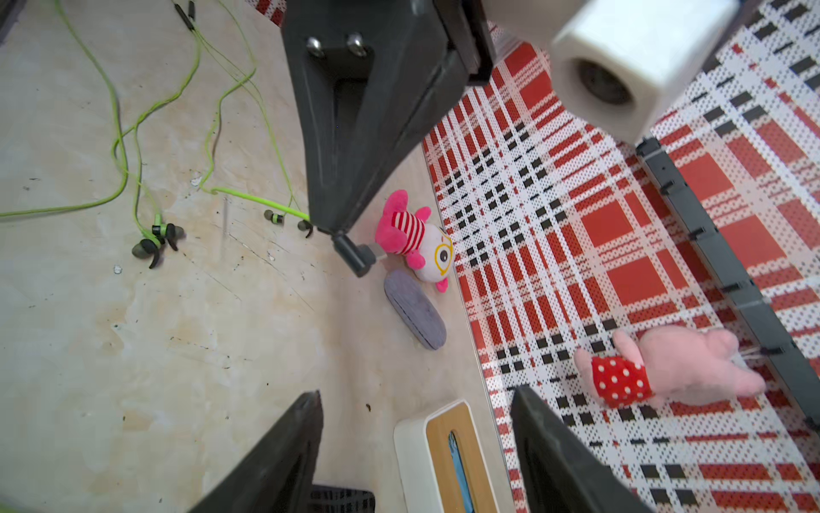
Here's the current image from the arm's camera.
Along the gripper's pointing direction, the grey oval case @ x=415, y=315 lies ahead of the fingertips by 34.2 centimeters.
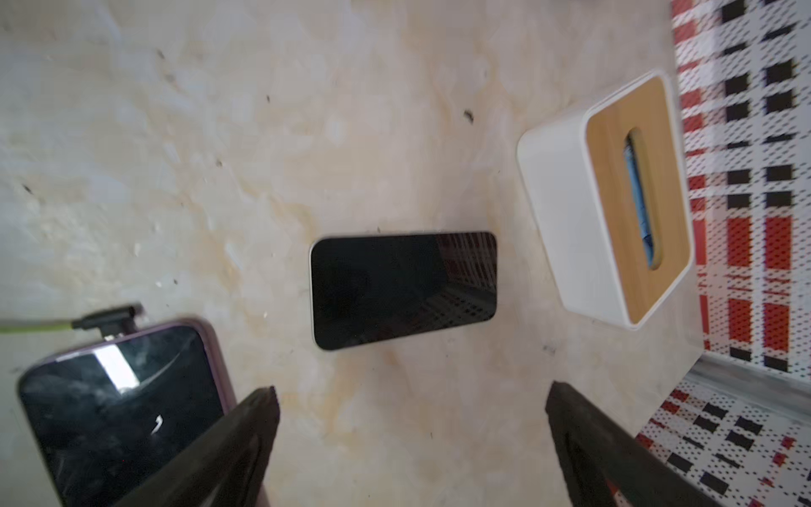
Along the gripper's pointing direction, the black angled plug @ x=105, y=317 lies ahead of the fingertips by 4.8 centimeters.
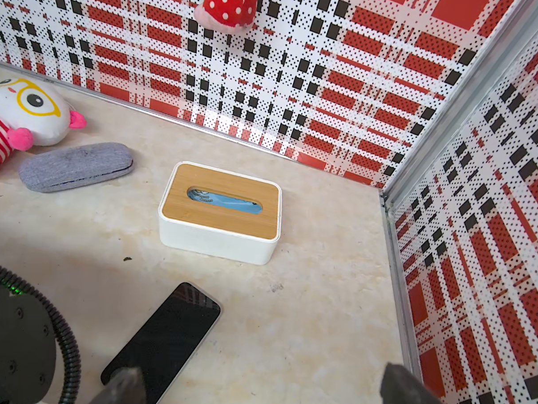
Along the gripper's pointing direction, the pale-edged phone lies ahead of the fingertips by 20.2 centimeters.
